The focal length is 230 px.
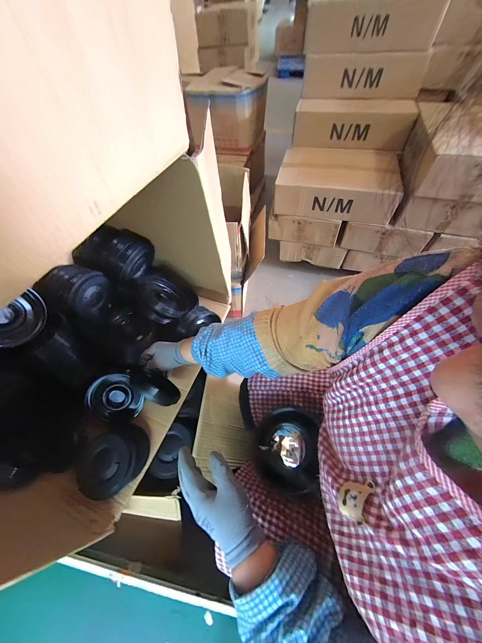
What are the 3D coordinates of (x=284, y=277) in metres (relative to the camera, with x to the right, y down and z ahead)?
(0.336, -0.341, 1.786)

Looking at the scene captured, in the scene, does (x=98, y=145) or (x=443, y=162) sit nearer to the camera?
(x=98, y=145)

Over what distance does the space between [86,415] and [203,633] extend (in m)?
0.453

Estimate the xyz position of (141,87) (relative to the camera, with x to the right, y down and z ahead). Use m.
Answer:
(-0.109, -0.256, 0.252)

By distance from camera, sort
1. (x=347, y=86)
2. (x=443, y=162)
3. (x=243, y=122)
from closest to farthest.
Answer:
(x=443, y=162), (x=347, y=86), (x=243, y=122)

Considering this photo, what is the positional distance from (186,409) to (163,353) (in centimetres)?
18.1

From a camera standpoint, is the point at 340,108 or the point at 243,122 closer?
the point at 340,108

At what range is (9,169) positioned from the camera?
0.570 feet

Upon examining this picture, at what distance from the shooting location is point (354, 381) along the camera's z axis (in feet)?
0.846

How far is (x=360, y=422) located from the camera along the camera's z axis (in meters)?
0.263

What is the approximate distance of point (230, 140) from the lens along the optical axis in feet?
6.197

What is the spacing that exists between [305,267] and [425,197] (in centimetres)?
79.0

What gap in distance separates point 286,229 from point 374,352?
1457mm

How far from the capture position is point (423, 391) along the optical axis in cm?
20.5

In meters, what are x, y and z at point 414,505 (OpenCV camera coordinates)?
(0.134, 0.142, 0.179)

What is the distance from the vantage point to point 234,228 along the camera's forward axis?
39.97 inches

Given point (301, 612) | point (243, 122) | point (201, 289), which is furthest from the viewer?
point (243, 122)

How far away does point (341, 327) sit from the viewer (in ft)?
0.884

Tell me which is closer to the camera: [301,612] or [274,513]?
[301,612]

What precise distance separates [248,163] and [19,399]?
7.851ft

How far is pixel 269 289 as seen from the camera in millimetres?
1687

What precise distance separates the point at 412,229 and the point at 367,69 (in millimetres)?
1092

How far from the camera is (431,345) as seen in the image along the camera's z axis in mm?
197
